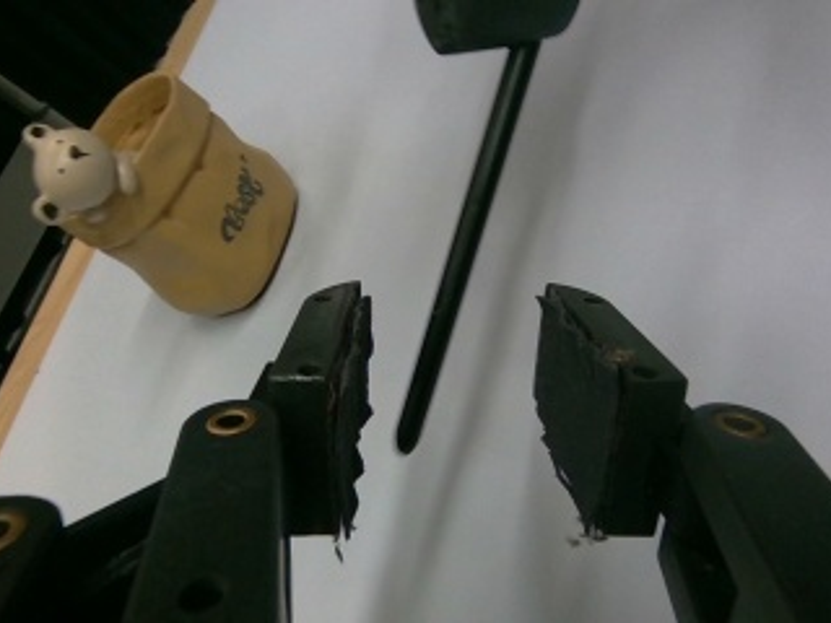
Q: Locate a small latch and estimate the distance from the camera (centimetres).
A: not visible
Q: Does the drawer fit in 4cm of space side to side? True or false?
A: not in the image
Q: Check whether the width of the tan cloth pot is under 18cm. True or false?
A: true
